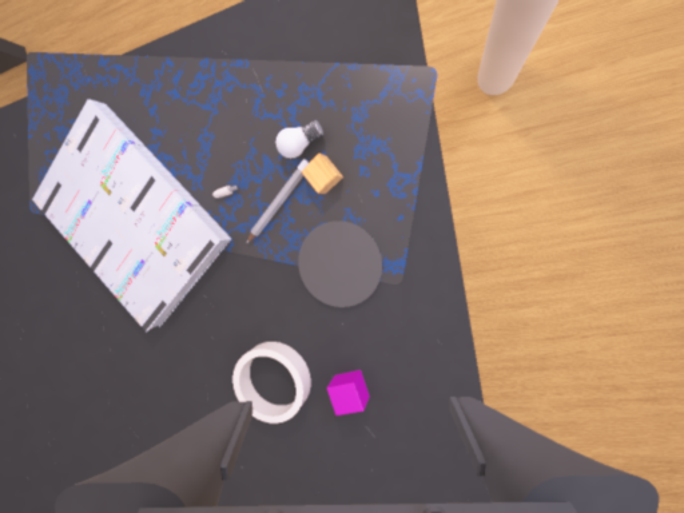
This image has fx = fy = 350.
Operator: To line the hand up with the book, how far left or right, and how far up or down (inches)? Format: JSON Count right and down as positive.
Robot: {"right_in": -10.8, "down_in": -0.7}
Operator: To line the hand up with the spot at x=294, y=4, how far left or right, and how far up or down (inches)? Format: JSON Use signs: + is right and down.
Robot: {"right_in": -2.2, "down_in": -9.7}
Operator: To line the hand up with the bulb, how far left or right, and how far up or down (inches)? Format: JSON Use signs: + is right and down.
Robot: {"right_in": -2.0, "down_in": -4.2}
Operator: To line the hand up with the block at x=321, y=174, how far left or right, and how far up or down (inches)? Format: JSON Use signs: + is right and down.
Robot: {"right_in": -1.0, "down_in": -2.8}
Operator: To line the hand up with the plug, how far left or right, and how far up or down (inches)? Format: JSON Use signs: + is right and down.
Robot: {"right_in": -5.6, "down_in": -2.0}
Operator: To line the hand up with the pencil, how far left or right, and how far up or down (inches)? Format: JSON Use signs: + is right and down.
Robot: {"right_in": -3.0, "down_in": -1.7}
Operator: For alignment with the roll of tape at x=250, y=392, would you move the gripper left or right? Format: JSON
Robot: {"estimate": "left"}
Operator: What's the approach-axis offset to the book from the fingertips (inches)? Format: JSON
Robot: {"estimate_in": 12.8}
